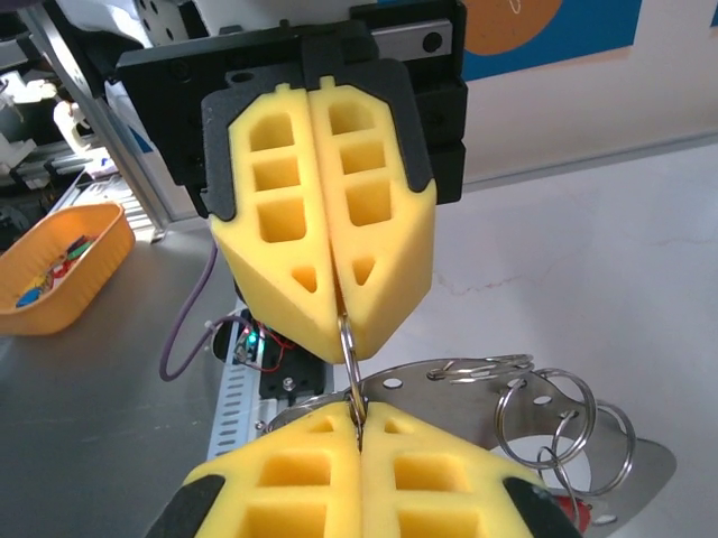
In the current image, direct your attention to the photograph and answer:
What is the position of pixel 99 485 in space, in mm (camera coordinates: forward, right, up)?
(430, -254, -214)

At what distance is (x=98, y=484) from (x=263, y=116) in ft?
1.557

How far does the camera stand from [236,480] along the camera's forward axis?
0.063 m

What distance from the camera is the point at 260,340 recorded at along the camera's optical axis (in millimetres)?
516

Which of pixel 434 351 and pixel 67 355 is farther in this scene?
pixel 67 355

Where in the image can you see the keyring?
[629, 454]

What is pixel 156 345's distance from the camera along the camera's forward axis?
55.7cm

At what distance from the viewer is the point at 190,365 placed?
0.524m

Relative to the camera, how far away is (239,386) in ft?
1.595

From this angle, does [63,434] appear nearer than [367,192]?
No

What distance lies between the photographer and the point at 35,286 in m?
0.690

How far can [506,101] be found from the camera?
690mm

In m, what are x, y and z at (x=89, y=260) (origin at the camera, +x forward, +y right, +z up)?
(0.628, -0.384, 0.012)

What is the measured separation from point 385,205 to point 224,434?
41.7 centimetres

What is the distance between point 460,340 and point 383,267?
1.343ft

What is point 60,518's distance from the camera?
1.358ft

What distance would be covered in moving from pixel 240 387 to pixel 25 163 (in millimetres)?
1005
